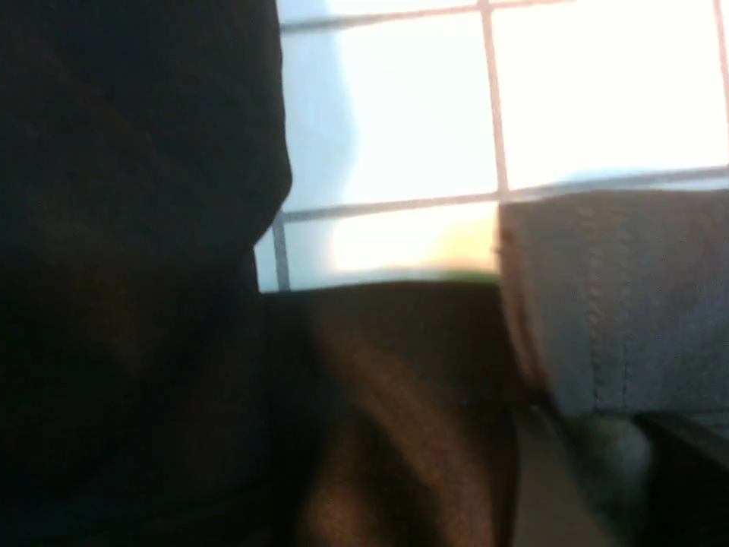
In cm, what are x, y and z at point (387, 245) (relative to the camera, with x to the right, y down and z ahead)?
(0.5, -0.6, 13.8)

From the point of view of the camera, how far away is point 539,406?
0.398 ft

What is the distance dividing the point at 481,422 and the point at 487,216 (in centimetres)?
4.1

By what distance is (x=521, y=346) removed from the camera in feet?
0.402

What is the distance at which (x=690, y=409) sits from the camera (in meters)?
0.117

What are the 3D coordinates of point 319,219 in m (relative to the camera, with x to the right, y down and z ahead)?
(-0.009, -0.011, 0.138)

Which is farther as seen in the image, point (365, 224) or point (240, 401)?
point (365, 224)

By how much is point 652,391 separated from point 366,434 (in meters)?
0.049

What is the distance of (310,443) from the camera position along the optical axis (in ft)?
0.407

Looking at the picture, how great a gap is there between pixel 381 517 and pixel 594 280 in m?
0.056

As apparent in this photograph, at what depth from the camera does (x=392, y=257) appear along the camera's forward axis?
5.45 inches

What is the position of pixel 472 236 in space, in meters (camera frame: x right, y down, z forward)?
(0.022, -0.007, 0.139)

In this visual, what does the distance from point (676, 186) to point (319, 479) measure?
9.1 centimetres

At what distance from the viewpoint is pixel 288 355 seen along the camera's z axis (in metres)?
0.128

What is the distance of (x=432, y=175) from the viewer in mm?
139

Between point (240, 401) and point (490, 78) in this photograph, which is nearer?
point (240, 401)

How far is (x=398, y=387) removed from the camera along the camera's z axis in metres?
0.127

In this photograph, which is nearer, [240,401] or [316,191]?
[240,401]

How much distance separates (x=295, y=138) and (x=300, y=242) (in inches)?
0.83

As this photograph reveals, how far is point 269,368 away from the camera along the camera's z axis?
0.126 m
